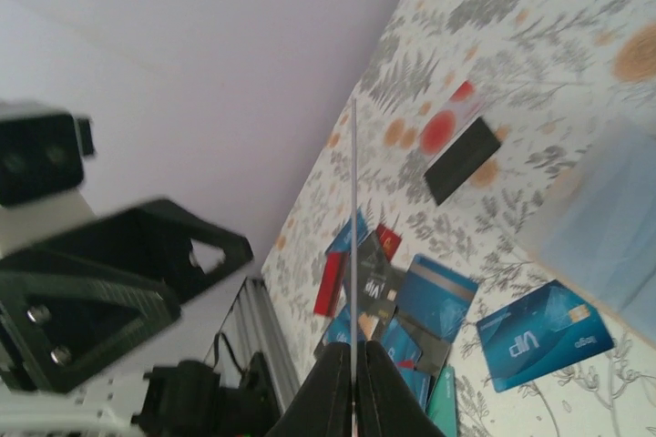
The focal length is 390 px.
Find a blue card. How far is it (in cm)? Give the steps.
Location: (547, 331)
Endpoints: (484, 353), (595, 309)
Apparent size = √((595 - 484)² + (353 - 309)²) = 119 px
True size ≈ 8.2 cm
Depth = focal length × true size / apparent size = 390 × 8.2 / 119 = 26.9 cm
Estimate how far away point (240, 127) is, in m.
0.668
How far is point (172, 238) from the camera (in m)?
0.223
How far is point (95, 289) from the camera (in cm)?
16.0
